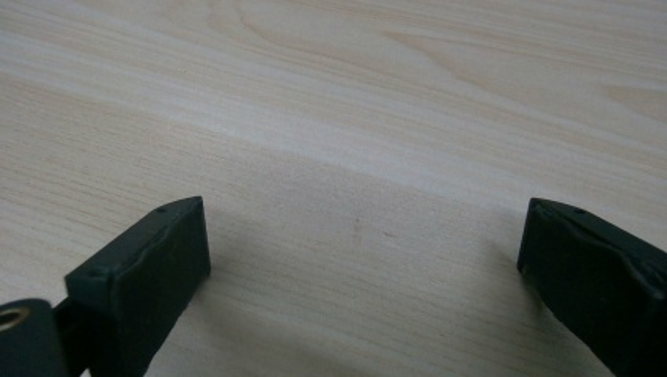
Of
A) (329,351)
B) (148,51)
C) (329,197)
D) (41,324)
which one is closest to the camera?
(41,324)

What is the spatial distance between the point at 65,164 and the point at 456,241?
135 mm

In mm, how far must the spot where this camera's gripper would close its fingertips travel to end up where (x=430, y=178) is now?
26

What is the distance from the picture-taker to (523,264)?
9.9 cm

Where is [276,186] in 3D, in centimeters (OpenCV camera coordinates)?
(-1.9, -0.1, 11.4)

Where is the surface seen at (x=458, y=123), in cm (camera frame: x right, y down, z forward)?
(4.6, -2.4, 12.6)

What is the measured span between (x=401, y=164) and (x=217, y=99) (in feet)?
0.243

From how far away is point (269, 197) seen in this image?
0.112 metres

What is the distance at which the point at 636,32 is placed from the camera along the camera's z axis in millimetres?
149

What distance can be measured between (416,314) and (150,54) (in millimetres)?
144

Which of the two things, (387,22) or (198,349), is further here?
(387,22)

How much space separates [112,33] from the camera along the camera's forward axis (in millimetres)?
149

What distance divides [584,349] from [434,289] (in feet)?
0.136

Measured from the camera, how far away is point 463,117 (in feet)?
0.418

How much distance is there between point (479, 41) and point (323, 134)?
0.083 meters

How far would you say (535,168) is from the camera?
117mm

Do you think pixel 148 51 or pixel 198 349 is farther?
pixel 148 51

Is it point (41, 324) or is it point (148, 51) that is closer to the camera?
point (41, 324)

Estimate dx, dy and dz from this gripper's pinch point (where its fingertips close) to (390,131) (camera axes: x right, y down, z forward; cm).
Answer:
(1.2, -2.7, 1.2)

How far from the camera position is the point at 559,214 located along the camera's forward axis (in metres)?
0.074

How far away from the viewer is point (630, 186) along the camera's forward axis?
11.4 centimetres

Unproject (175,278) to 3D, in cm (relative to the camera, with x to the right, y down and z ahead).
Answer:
(-3.3, 1.9, 7.1)

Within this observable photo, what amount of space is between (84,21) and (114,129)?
0.222ft

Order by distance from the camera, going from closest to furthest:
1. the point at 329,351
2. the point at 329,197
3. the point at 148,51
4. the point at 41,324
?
the point at 41,324
the point at 329,351
the point at 329,197
the point at 148,51

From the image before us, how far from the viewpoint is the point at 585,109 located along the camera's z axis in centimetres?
12.9

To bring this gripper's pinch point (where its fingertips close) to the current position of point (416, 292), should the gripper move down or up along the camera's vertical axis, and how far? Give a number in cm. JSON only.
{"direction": "down", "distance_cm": 2.4}

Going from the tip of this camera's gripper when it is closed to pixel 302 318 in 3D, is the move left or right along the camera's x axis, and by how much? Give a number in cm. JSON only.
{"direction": "left", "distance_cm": 1.7}
